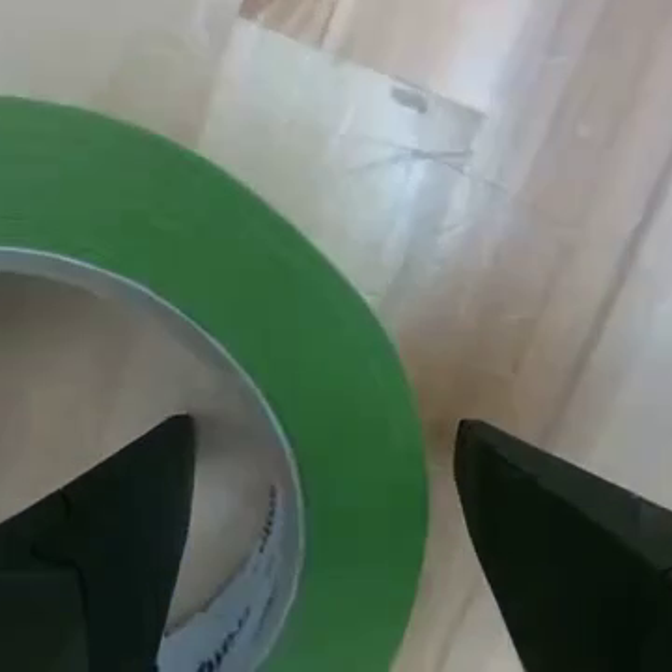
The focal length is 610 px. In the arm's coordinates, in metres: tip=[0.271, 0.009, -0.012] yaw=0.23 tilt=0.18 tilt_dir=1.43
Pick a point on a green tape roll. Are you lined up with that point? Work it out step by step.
Green tape roll: at (47, 318)
Where the gripper would land: (329, 441)
Gap right in the image: about -0.049 m
Gap up in the image: about 0.022 m
Image right, in the arm's axes = (cos(yaw), sin(yaw)) = (cos(0.23), sin(0.23)) = (0.974, 0.228)
Image up, in the arm's axes = (-sin(yaw), cos(yaw)) = (-0.228, 0.974)
Move = gap right * image right + gap up * image up = -0.049 * (0.974, 0.228) + 0.022 * (-0.228, 0.974) = (-0.053, 0.010) m
New position = tip + move = (0.271, 0.009) + (-0.053, 0.010) = (0.218, 0.019) m
Length of the move = sqrt((-0.053)^2 + 0.010^2) = 0.054 m
Lined up (within 0.02 m)? 0.054 >= 0.02, so no
